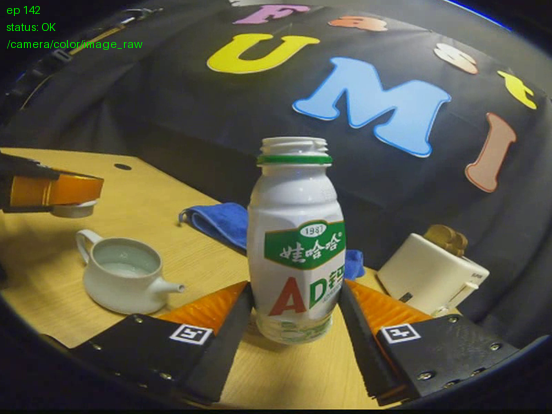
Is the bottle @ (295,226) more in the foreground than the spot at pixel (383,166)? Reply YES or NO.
YES

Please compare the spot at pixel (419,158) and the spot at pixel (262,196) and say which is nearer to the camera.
The spot at pixel (262,196) is closest.

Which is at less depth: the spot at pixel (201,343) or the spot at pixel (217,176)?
That's the spot at pixel (201,343).

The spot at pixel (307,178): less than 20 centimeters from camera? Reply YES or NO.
YES

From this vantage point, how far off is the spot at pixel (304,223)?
I'd estimate 9.9 centimeters.

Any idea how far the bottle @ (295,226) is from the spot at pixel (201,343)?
~7.4 centimeters

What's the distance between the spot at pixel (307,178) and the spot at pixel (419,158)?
The distance is about 48.9 centimeters.

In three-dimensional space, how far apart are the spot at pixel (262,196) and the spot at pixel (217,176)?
Somewhere around 52.0 centimeters.

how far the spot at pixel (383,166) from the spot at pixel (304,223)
~45.4 centimeters

